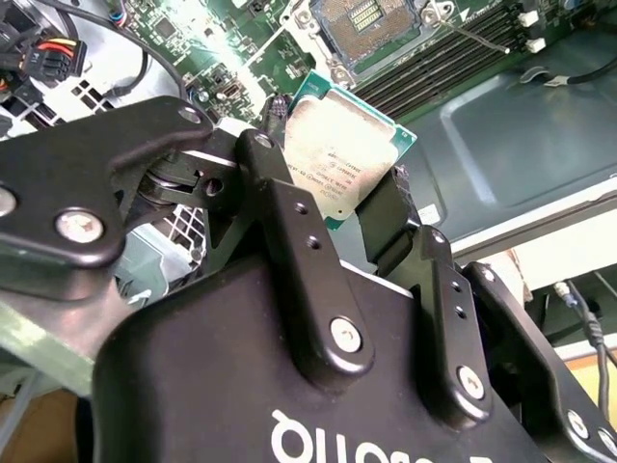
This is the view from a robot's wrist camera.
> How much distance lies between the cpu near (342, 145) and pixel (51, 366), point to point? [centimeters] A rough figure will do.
11 cm
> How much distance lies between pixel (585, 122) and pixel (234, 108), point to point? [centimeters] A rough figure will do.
24 cm
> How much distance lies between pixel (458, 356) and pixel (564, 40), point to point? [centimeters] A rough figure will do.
29 cm
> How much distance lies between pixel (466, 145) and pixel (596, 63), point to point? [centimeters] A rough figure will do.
9 cm
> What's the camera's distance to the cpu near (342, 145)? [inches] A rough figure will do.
6 in
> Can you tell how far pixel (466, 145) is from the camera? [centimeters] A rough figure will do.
26 cm
